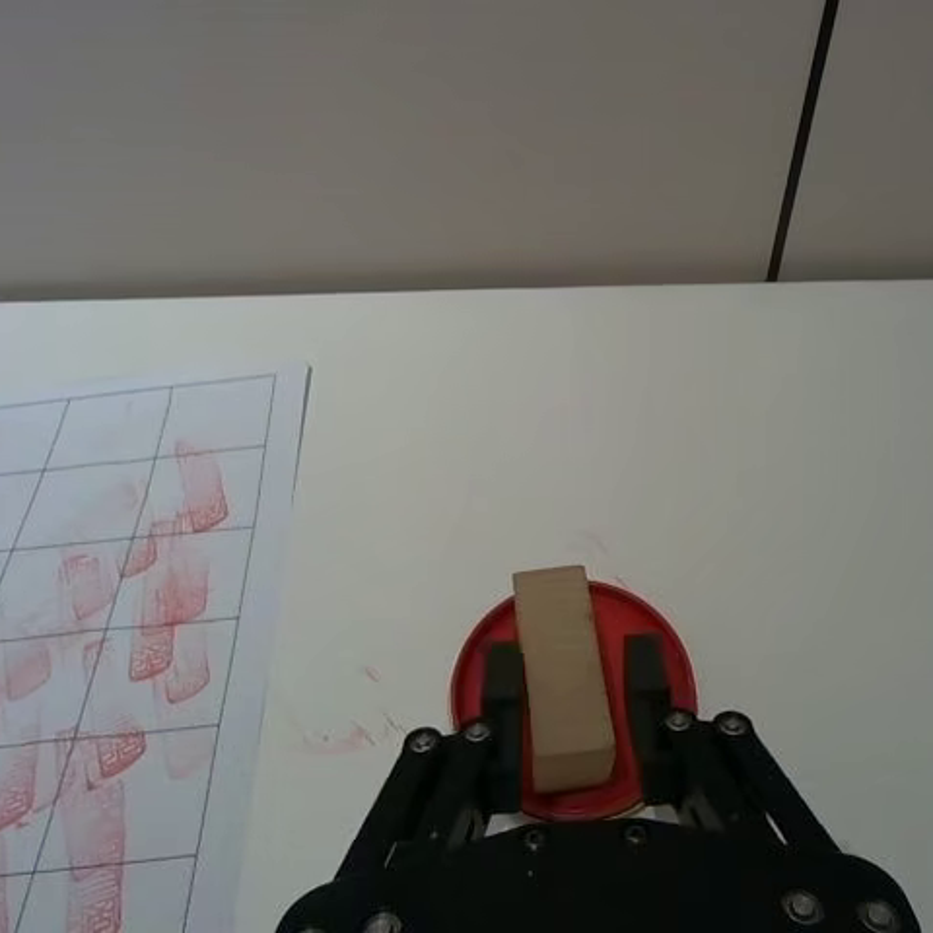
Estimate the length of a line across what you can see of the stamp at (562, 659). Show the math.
Actual size: about 5.0 cm
Endpoints: (552, 568), (576, 788)
Apparent size = sqrt((576 - 552)^2 + (788 - 568)^2) = 221 px
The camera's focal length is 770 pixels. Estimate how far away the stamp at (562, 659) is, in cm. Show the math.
Distance = focal length * actual size / apparent size = 770 * 5.0 / 221 = 17.4 cm
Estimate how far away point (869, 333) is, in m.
0.298
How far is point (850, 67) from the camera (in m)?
0.251
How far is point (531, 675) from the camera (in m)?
0.173
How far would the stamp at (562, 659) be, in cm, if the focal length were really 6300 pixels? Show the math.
Distance = focal length * actual size / apparent size = 6300 * 5.0 / 221 = 142.5 cm
